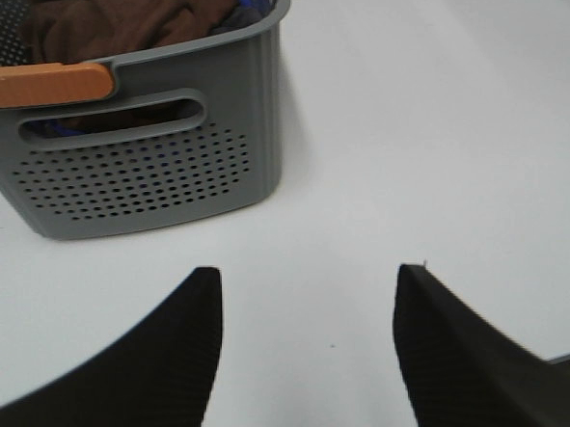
Question: Down or up in the picture: which way must the grey basket at [146, 171] go to end up at the towel at [117, 17]?
Answer: up

Question: Alignment check: must the towel at [117, 17] move left or right in the picture to be in line with the fixed gripper?
Answer: right

Question: From the wrist camera's view, toward which side should the grey basket at [146, 171] be moved to get in line with the gripper?
Answer: right

